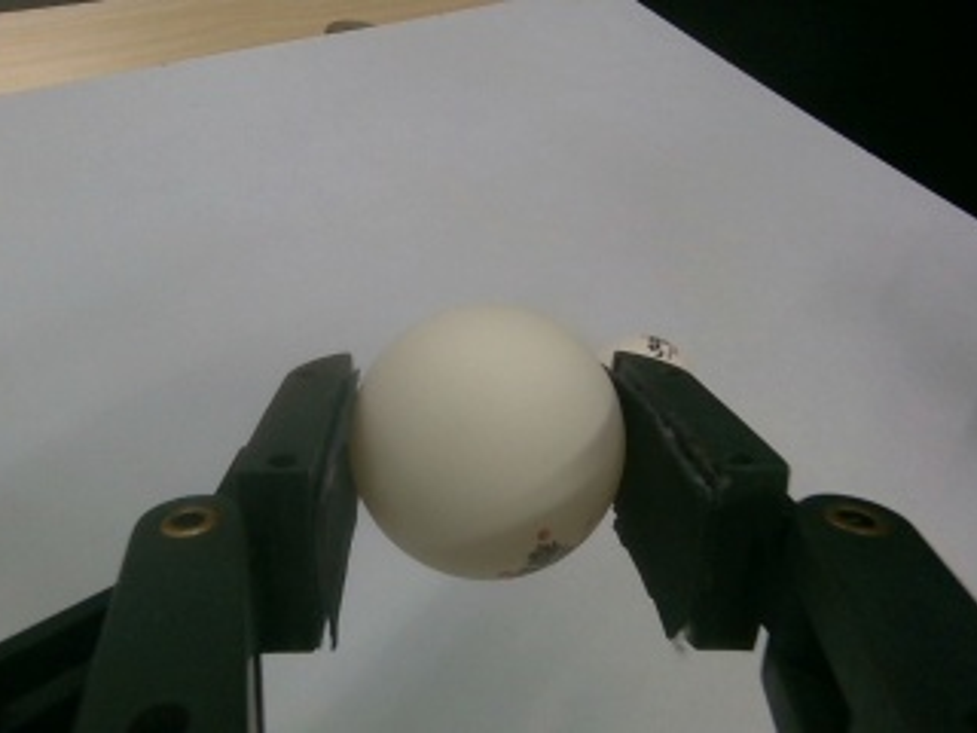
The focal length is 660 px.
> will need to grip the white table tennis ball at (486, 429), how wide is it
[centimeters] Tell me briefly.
Around 3 cm across.
